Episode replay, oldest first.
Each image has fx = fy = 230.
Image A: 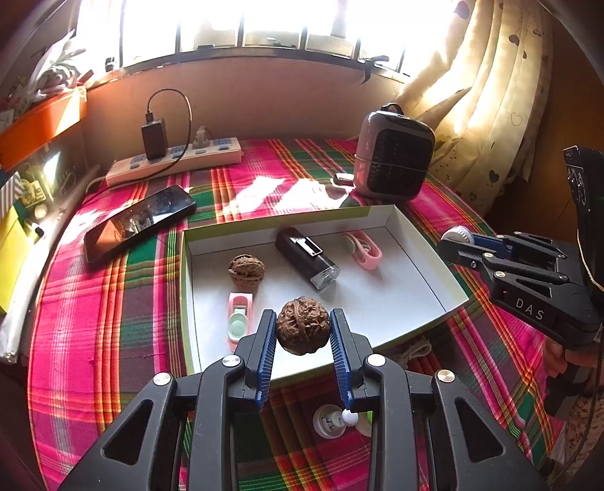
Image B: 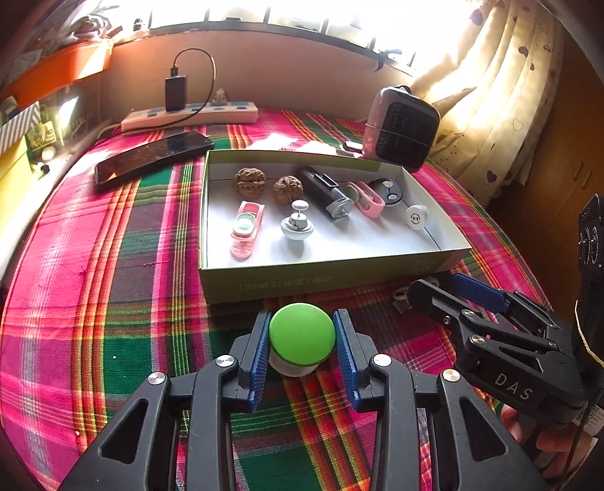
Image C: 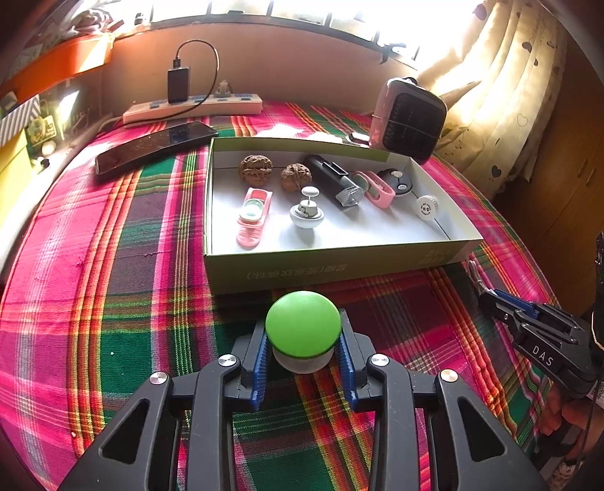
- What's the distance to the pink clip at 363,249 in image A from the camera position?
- Estimated at 9.1 inches.
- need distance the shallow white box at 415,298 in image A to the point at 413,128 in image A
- 8.8 inches
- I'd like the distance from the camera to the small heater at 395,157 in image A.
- The small heater at 395,157 in image A sits about 11.0 inches away.
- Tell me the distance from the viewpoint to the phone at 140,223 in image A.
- Roughly 9.0 inches.
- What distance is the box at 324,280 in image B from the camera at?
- Depth: 5.7 inches.
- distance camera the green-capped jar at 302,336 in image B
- 3.9 inches, roughly.
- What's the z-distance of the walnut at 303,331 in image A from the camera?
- I'd estimate 4.1 inches.
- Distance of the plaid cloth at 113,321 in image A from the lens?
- 6.2 inches or so.
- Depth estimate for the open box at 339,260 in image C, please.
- The open box at 339,260 in image C sits about 5.1 inches away.
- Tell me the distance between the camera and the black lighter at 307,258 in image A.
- Approximately 8.2 inches.
